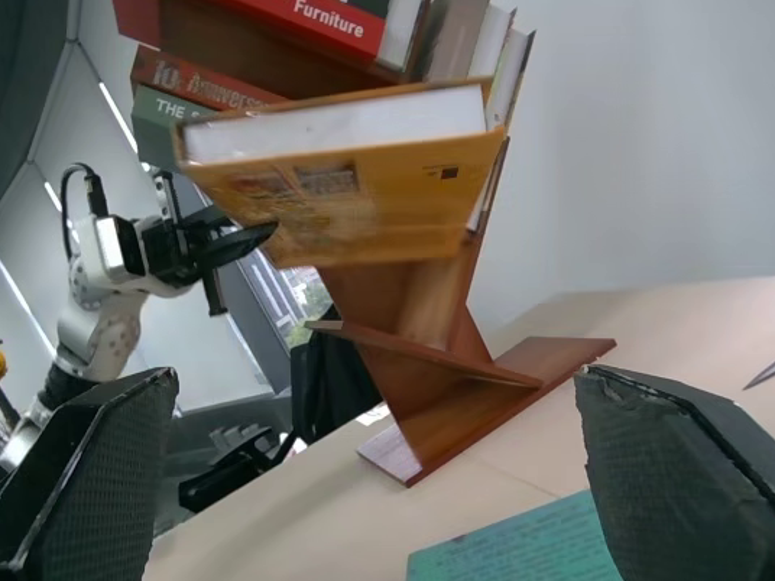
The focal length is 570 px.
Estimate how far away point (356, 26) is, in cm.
49.7
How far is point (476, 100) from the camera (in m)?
0.298
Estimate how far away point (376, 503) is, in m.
0.549
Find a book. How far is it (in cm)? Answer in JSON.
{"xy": [373, 175], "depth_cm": 34.6}
